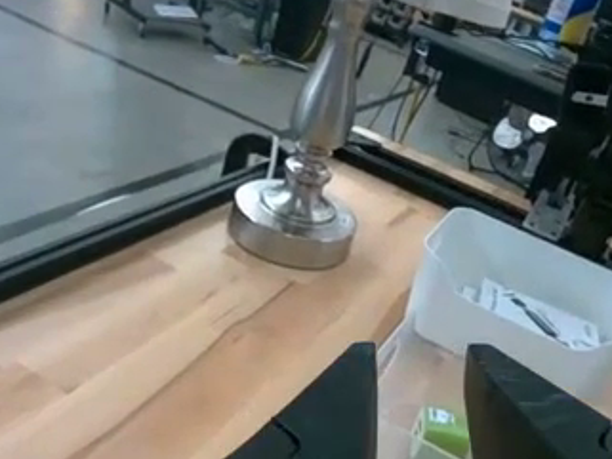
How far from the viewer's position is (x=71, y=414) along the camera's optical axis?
1.214 ft

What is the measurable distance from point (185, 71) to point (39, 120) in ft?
3.684

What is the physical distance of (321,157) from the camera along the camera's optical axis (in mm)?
598

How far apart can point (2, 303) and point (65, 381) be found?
0.292 ft

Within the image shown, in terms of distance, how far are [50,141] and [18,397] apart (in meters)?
2.446

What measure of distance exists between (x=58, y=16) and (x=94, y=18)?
22.1 centimetres

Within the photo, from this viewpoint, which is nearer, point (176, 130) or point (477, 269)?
point (477, 269)

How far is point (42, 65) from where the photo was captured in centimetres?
327.9

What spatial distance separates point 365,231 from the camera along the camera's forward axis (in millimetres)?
642

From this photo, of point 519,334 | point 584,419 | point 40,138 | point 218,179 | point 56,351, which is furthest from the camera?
point 40,138

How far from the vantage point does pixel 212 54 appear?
160.51 inches

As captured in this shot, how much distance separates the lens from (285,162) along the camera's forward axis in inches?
26.08

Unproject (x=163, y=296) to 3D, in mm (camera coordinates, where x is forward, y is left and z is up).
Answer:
(482, 108, -52)

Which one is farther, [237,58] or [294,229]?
[237,58]

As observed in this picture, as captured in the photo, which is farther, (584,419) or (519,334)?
(519,334)

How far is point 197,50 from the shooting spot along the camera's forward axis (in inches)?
160.63

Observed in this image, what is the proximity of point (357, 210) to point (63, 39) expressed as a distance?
3508 mm

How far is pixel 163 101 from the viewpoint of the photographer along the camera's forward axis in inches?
127.44

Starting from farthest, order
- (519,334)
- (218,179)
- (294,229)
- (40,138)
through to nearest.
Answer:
(40,138) > (218,179) > (294,229) > (519,334)

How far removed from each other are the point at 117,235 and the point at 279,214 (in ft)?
0.458

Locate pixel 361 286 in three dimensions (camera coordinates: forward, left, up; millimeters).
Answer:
(544, -50, -51)

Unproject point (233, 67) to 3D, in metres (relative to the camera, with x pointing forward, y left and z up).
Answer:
(3.946, 0.435, 0.999)

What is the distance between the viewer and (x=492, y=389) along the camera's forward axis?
0.084m
